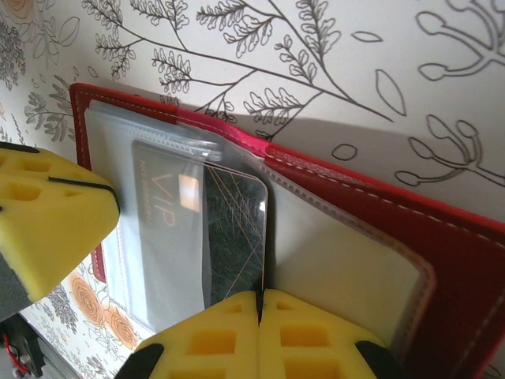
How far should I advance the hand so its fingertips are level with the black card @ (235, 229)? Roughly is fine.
Roughly 0.01 meters ahead of the tips.
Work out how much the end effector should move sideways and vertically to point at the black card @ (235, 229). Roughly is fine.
0.01 meters left and 0.02 meters up to line up with the black card @ (235, 229).
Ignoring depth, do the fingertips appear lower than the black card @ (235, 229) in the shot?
Yes.
